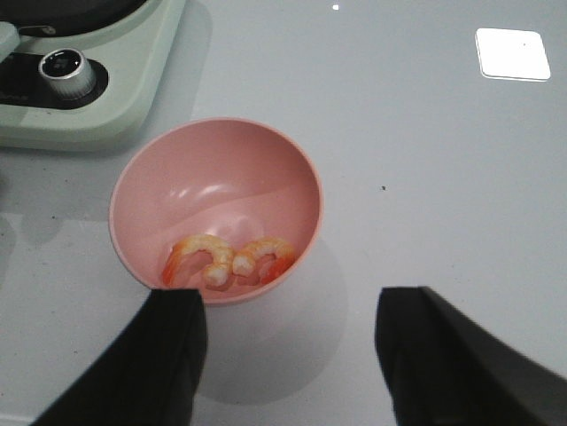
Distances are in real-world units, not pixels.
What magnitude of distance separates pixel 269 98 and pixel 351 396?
0.839 feet

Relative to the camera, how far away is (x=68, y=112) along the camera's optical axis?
0.308 meters

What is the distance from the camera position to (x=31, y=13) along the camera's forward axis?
0.337 metres

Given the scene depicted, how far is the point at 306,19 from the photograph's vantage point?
45.1cm

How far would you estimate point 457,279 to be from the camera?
30.9 centimetres

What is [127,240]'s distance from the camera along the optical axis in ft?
0.890

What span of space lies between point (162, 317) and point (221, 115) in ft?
1.011

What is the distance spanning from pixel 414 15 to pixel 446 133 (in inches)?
6.18

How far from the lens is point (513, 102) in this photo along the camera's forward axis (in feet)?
1.295

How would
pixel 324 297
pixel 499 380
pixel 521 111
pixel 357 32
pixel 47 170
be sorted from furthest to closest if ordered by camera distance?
1. pixel 357 32
2. pixel 521 111
3. pixel 47 170
4. pixel 324 297
5. pixel 499 380

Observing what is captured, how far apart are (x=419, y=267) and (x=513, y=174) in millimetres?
121

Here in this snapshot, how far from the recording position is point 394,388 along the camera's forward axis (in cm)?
9.7

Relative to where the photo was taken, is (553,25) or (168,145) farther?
(553,25)

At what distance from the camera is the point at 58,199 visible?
340mm

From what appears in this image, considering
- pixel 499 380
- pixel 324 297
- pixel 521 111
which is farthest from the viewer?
pixel 521 111

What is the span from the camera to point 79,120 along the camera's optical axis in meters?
0.305

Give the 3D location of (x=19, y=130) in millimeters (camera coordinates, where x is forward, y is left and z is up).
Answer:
(309, 189, 52)

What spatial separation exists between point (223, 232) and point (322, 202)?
88 millimetres

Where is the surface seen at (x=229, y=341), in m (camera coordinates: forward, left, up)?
(0.286, 0.038, -0.090)

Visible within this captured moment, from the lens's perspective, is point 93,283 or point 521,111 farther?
point 521,111

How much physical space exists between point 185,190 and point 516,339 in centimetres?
25.0

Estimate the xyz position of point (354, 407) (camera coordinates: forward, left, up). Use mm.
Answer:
(266, -41, -124)

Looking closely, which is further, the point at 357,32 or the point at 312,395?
the point at 357,32
